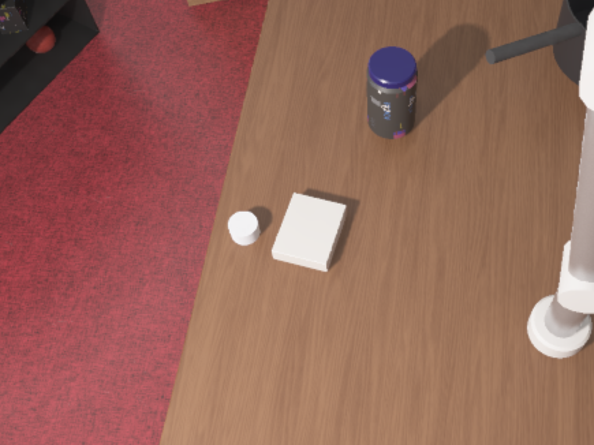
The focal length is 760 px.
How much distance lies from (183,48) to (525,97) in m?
1.32

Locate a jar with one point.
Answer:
(391, 92)

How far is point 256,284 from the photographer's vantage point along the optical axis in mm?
1096

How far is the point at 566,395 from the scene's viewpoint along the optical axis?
3.185 ft

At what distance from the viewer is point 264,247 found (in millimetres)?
1124

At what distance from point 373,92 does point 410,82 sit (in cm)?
5.6

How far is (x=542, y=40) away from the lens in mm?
1106

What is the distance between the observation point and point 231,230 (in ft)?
3.65

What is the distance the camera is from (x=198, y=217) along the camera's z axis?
2015mm

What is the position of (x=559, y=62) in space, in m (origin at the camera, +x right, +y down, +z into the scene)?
(0.432, -0.267, 1.231)

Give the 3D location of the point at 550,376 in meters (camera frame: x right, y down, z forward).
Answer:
(0.340, 0.207, 0.986)

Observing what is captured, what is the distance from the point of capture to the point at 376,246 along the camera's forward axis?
1.11 m

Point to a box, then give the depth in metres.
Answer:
(309, 232), 1.100 metres

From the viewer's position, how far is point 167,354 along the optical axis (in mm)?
1839

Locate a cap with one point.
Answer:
(243, 228)
